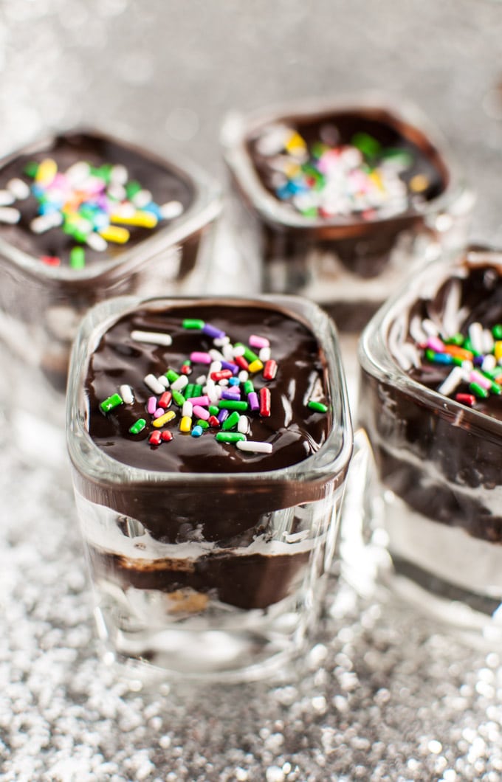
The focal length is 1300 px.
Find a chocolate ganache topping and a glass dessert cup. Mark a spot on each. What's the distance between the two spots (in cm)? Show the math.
Chocolate ganache topping: at (260, 396), depth ~ 25.0 cm
Glass dessert cup: at (201, 521), depth ~ 23.1 cm
Offset across the image ~ 2.4 cm
Depth offset = 25.0 - 23.1 = 1.9 cm
Total distance = sqrt(offset across the image**2 + depth offset**2) = sqrt(2.4**2 + 1.9**2) = 3.1 cm
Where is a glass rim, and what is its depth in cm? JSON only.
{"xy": [142, 477], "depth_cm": 22.7}
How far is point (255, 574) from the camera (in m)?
0.24
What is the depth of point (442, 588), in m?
0.27
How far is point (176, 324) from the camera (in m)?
0.27
